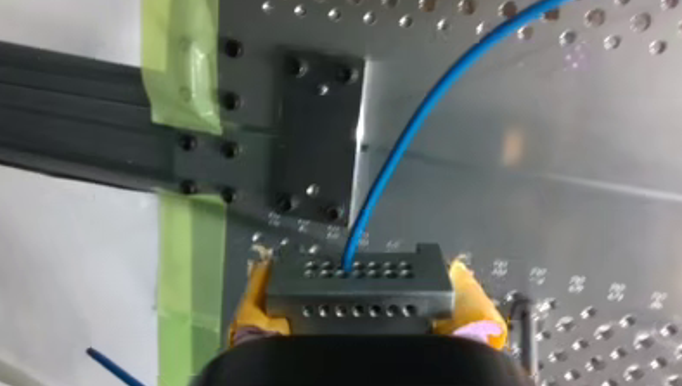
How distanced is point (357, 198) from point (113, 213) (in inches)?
7.12

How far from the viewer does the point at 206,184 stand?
33.7cm

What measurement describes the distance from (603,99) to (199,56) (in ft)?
0.73

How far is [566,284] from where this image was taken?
0.28m

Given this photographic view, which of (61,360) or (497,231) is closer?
(497,231)

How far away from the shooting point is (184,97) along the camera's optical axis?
324 mm

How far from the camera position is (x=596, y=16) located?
0.812 ft

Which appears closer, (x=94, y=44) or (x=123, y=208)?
(x=94, y=44)

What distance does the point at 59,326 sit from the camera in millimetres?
415

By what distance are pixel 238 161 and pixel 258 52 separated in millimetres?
67

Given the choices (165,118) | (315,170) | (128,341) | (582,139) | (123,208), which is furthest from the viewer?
(128,341)

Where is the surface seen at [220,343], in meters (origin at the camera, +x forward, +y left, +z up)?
(0.366, 0.085, -0.106)

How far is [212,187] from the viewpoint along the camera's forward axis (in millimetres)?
337

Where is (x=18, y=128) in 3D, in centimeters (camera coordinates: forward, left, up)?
(38.4, 23.3, 4.6)

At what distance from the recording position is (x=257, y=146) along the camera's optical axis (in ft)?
1.05

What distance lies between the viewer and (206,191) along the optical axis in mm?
338

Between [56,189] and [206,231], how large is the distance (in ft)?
0.41

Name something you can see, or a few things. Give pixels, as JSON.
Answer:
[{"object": "grey connector", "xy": [359, 283]}]
